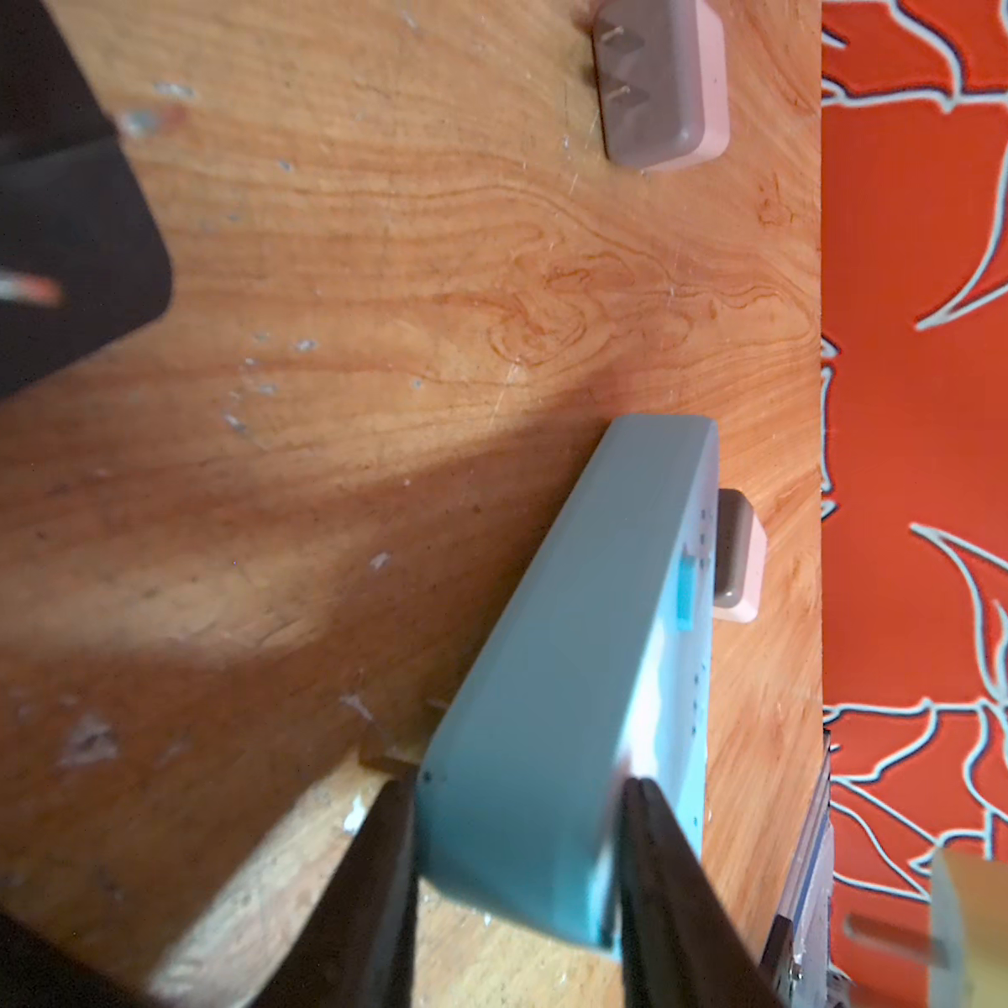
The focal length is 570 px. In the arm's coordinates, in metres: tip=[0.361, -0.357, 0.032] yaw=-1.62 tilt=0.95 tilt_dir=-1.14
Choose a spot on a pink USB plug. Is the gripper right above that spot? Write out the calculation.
Pink USB plug: pixel (655, 39)
Going straight down, the gripper lands at: (419, 761)
Error right in the picture ≈ 0.074 m
Error up in the picture ≈ 0.154 m
Picture right, in the arm's axes = (cos(yaw), sin(yaw)) = (cos(-1.62), sin(-1.62)) = (-0.049, -0.999)
Picture up, in the arm's axes = (-sin(yaw), cos(yaw)) = (0.999, -0.049)
Move = error right · picture right + error up · picture up = 0.074 · (-0.049, -0.999) + 0.154 · (0.999, -0.049) = (0.150, -0.081) m
Target = tip + move = (0.361, -0.357) + (0.150, -0.081) = (0.511, -0.438) m
Length of the move = √(0.150² + (-0.081)²) = 0.170 m
Lined up (within 0.02 m)? 0.170 ≥ 0.02, so no
